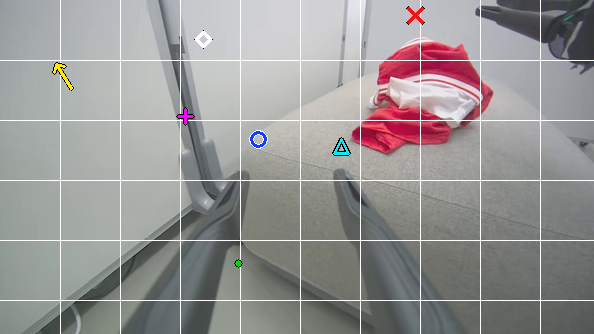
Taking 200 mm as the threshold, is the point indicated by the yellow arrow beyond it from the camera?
yes
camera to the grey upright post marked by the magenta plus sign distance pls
approx. 580 mm
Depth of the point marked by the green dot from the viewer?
approx. 565 mm
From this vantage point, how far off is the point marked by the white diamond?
approx. 556 mm
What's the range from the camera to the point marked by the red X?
approx. 1055 mm
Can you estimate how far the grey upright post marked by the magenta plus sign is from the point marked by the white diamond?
approx. 198 mm
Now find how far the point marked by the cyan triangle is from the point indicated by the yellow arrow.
approx. 464 mm
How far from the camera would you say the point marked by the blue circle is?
approx. 417 mm
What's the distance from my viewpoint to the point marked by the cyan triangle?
approx. 336 mm
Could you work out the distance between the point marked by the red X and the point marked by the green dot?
approx. 1281 mm
